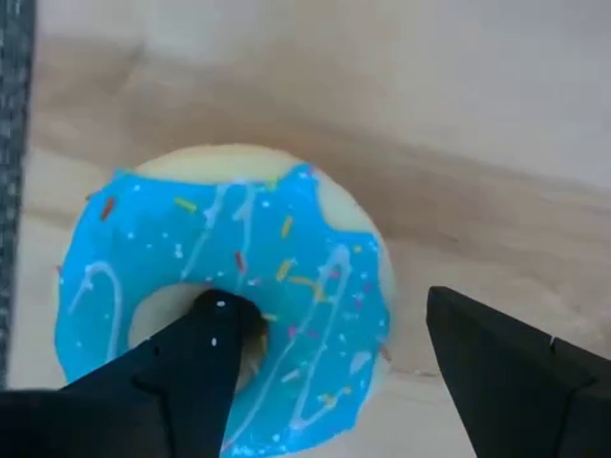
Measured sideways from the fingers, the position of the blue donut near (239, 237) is 2.2 cm to the left.
